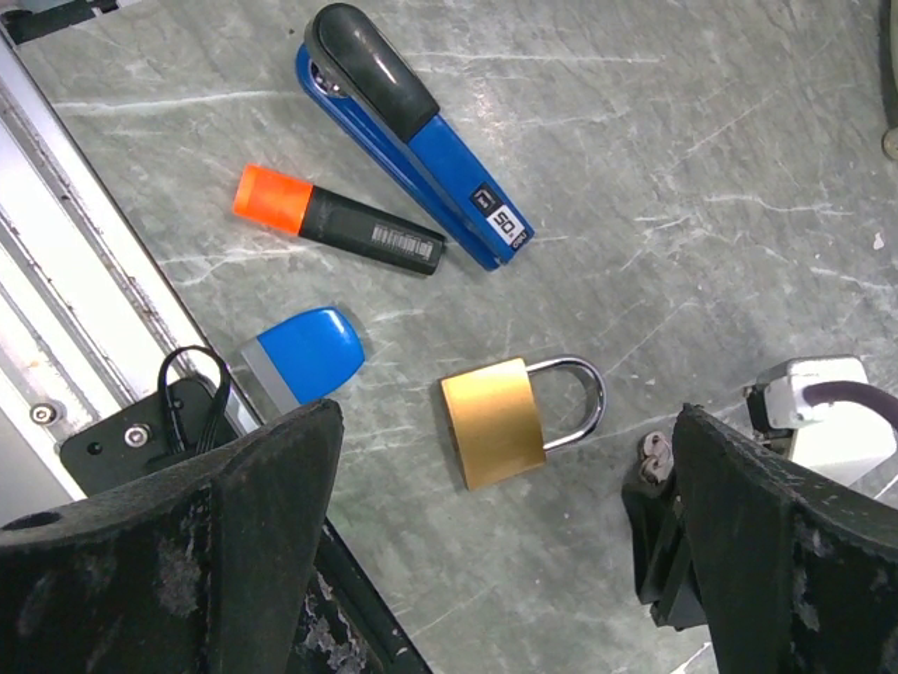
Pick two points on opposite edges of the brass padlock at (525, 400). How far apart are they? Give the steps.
Actual span ~ 6.5 cm
Endpoints: (514, 360), (544, 464)
Span in pixels = sqrt((544 - 514)**2 + (464 - 360)**2) = 108 px
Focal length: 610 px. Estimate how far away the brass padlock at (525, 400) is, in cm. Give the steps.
Distance from the camera = focal length * actual span / span in pixels = 610 * 6.5 / 108 = 36.7 cm
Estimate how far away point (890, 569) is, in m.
0.059
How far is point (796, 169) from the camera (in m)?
0.430
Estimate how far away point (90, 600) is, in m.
0.064
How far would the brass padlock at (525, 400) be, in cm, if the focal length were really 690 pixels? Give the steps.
Distance from the camera = focal length * actual span / span in pixels = 690 * 6.5 / 108 = 41.5 cm
